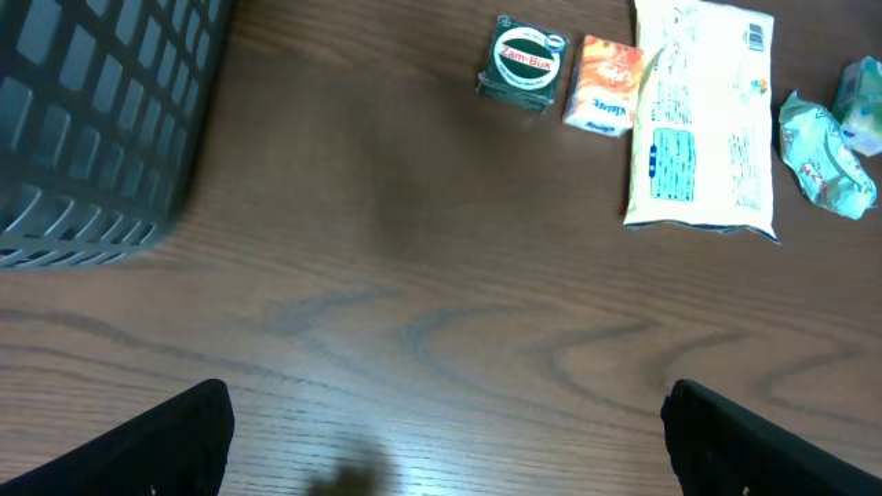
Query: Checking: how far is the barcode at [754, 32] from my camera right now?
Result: 377mm
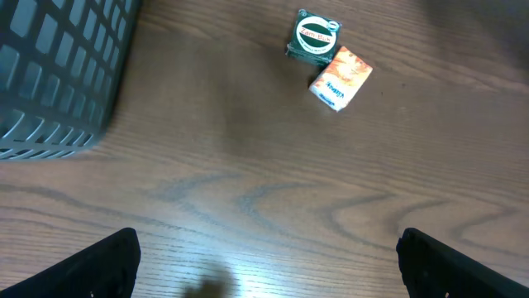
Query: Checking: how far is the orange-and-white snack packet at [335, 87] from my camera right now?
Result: 354mm
